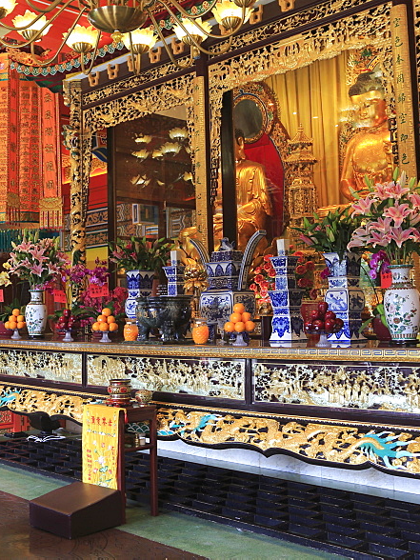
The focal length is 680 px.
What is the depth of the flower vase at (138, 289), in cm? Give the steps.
Opposite edges: (137, 269), (135, 319)
Actual size ≈ 34.3 cm
Size in the image = √((137 - 135)² + (319 - 269)²) = 50 px
Depth = focal length × actual size / size in the image = 680 × 34.3 / 50 = 466.5 cm
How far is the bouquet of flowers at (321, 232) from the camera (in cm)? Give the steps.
Opposite edges: (292, 228), (356, 228)
Actual size ≈ 32.3 cm
Size in the image = 356 - 292 = 64 px
Depth = focal length × actual size / size in the image = 680 × 32.3 / 64 = 343.2 cm
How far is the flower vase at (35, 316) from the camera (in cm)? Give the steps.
Opposite edges: (35, 288), (35, 338)
Actual size ≈ 37.8 cm
Size in the image = 338 - 288 = 50 px
Depth = focal length × actual size / size in the image = 680 × 37.8 / 50 = 514.1 cm
